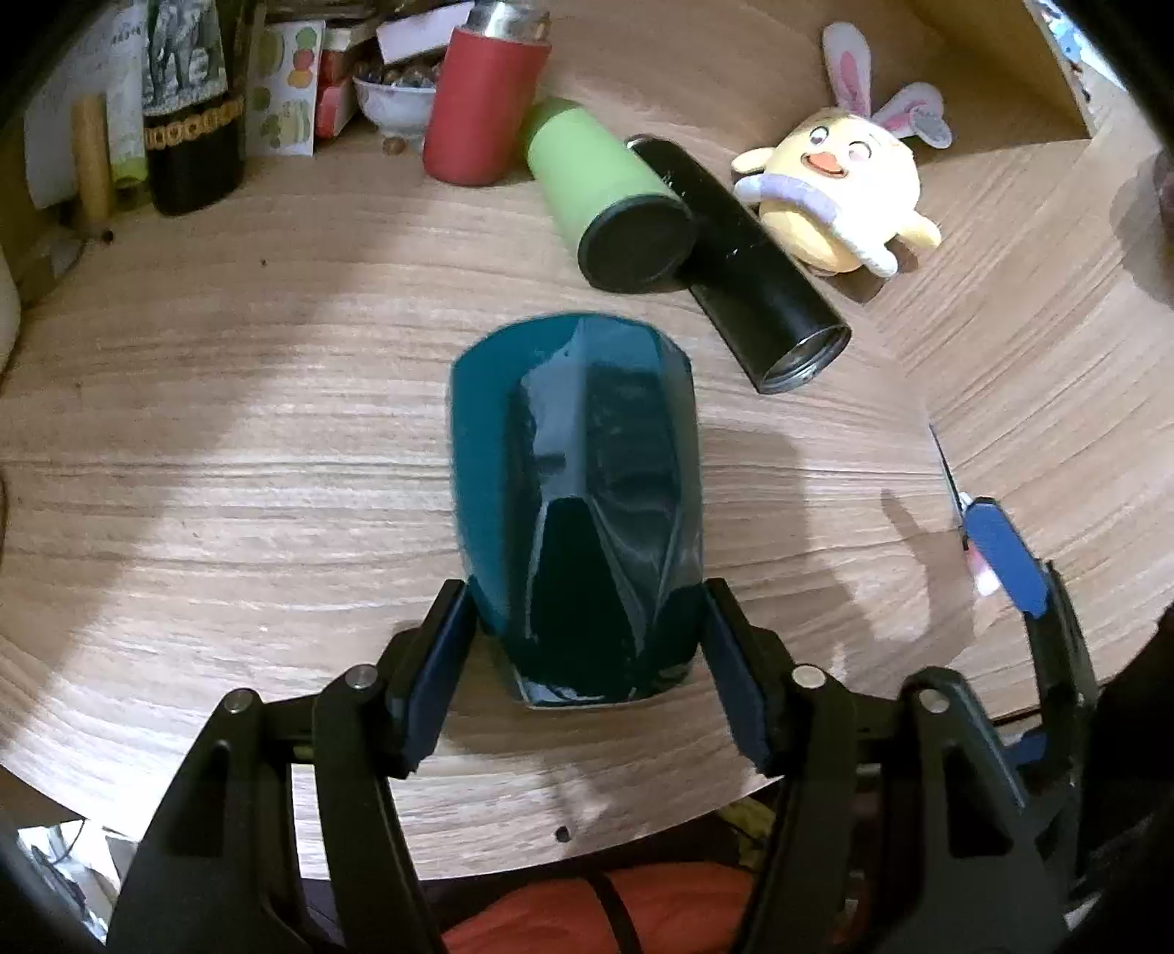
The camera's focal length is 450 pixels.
A rangefinder aimed at the black flask seen at column 742, row 265 accidentally measured the dark teal faceted cup instead. Is the resulting reading for the black flask seen at column 742, row 265 too high or too low?
A: too low
B: too high
A
If I nudge the black flask seen at column 742, row 265 away from the red flask seen at column 481, row 103, which way does it travel in the photo, right or left?
A: left
B: right
B
A horizontal scan of the image sees the black flask seen at column 742, row 265 before the red flask seen at column 481, row 103. At which edge, right or left, does the scan finish?
A: right
B: left
B
